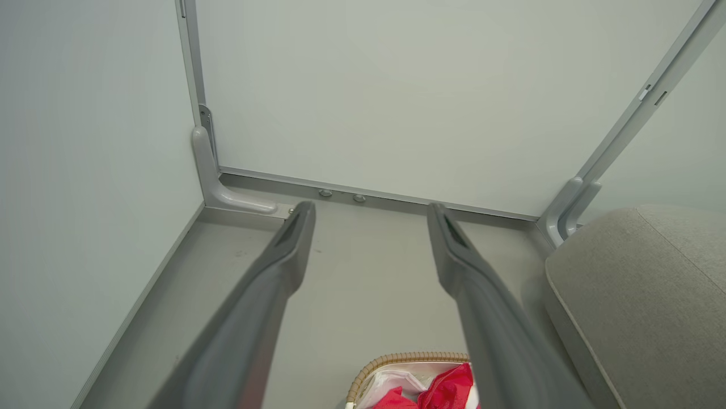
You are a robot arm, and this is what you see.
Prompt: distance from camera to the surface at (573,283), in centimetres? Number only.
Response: 53

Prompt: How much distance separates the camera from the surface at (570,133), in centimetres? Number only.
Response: 66

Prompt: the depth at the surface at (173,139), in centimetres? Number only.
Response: 44

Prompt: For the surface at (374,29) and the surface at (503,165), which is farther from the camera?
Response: surface at (503,165)

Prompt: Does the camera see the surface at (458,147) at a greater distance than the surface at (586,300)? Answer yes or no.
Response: Yes.

